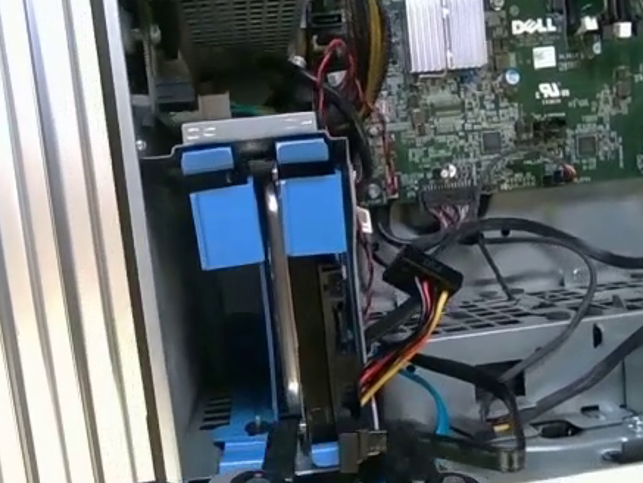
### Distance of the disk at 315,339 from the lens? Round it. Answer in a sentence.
The camera is 0.20 m from the disk at 315,339.

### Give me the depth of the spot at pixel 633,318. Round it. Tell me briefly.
Around 0.27 m.

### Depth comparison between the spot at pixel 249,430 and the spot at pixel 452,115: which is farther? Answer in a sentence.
That's the spot at pixel 452,115.

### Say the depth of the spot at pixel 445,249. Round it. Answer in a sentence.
The camera is 0.34 m from the spot at pixel 445,249.

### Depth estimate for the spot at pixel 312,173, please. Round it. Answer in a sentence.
I'd say 0.20 m.

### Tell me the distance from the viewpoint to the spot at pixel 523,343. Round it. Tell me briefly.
Roughly 0.27 m.

